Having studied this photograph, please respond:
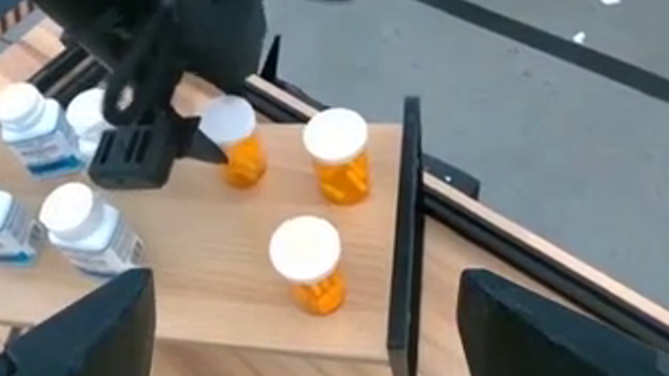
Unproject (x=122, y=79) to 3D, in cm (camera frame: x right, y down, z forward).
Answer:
(-12.5, -6.4, 36.8)

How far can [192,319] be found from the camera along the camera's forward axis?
46.2 centimetres

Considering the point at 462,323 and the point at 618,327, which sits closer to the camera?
the point at 462,323

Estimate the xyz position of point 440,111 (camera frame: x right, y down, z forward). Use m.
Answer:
(0.279, -0.209, 1.803)

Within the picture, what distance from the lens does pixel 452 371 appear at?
0.571 meters

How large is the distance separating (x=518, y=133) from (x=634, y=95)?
12.21 inches

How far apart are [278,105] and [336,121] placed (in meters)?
0.294

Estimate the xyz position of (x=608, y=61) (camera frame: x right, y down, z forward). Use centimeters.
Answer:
(72.4, -34.0, 183.0)

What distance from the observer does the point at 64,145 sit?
52.5 centimetres

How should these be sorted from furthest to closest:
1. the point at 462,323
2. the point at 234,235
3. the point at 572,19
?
the point at 572,19, the point at 234,235, the point at 462,323

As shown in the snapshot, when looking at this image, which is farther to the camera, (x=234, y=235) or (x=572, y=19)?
(x=572, y=19)

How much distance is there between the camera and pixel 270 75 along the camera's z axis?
1201 millimetres

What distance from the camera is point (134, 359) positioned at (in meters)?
0.089

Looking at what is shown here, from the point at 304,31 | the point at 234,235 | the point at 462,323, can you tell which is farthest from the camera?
the point at 304,31

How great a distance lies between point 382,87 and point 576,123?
51.2cm

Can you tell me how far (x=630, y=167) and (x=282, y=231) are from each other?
1.429 metres

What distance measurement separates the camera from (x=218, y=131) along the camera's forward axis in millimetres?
472

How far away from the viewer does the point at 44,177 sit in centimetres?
55.3

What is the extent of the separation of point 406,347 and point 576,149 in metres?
1.407

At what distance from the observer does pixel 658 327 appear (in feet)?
1.829

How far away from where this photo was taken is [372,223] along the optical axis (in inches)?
19.27

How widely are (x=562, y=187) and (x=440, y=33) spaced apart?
61.1 centimetres

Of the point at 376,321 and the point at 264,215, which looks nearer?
the point at 376,321
